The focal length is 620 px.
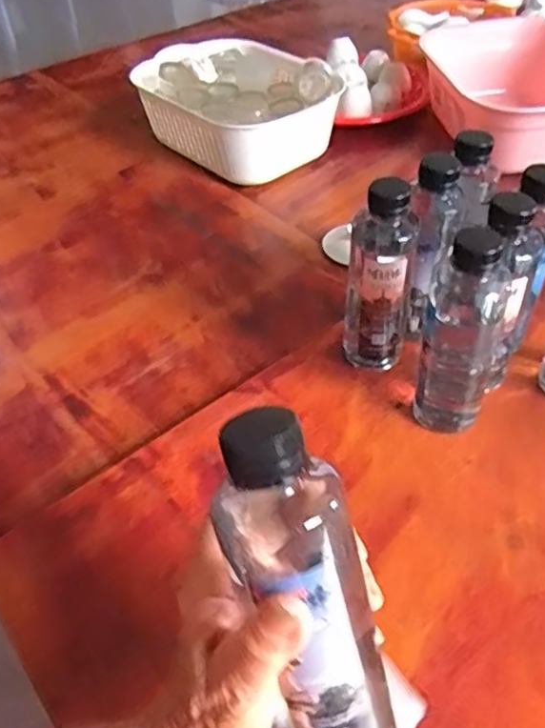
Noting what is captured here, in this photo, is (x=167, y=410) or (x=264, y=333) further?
(x=264, y=333)

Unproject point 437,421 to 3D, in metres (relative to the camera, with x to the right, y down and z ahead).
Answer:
(0.137, 0.047, 0.524)

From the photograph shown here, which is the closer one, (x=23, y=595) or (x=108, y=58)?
(x=23, y=595)

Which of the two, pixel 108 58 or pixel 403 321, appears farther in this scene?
pixel 108 58

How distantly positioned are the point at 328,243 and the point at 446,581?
0.419 meters

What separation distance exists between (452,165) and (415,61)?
643 mm

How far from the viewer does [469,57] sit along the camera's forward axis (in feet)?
3.048

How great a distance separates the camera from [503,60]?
3.065 feet

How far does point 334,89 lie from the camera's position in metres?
0.804

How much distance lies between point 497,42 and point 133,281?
678 millimetres

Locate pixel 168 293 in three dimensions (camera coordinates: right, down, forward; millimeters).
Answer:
(-115, -77, 681)

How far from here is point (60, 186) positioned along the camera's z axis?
2.718ft

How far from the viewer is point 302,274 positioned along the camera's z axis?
694mm

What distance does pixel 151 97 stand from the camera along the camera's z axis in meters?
0.855

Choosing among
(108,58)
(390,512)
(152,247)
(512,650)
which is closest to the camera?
(512,650)

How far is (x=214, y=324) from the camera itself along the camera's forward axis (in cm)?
64.8

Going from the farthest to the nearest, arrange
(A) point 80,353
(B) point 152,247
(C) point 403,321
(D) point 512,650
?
(B) point 152,247 → (A) point 80,353 → (C) point 403,321 → (D) point 512,650

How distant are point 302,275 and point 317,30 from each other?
885 mm

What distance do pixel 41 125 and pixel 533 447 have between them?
0.858 meters

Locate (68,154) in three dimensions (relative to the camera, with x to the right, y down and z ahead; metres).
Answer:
(-0.296, -0.304, 0.884)

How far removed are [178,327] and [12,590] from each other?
295 mm

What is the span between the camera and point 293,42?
1.286 metres

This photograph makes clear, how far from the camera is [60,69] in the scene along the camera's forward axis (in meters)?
1.150
